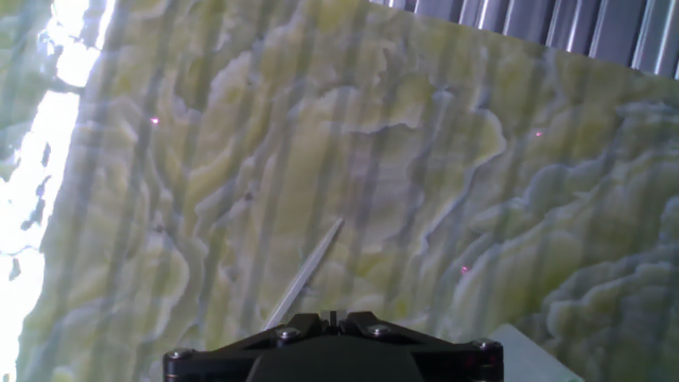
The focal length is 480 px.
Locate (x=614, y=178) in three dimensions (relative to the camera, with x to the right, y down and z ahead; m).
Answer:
(0.238, -0.007, 0.422)

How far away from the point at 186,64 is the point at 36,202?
176mm

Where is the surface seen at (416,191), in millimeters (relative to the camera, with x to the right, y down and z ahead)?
(65, 4, 420)

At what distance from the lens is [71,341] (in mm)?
420

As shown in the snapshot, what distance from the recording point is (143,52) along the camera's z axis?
0.412 metres

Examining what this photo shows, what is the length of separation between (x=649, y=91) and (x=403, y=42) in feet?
0.719

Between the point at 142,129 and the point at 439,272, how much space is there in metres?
0.287

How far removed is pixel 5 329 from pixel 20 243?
0.254ft

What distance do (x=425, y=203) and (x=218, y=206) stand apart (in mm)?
182

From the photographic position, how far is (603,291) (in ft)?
1.396

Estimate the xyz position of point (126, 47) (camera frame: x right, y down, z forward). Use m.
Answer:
(-0.185, -0.119, 0.412)

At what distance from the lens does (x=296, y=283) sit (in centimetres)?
42.1

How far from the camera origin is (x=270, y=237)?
0.420m

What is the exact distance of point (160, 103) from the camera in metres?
0.414

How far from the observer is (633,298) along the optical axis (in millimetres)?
426

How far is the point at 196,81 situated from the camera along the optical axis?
41.4 cm

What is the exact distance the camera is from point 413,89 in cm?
41.7

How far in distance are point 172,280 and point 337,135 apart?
19.3cm
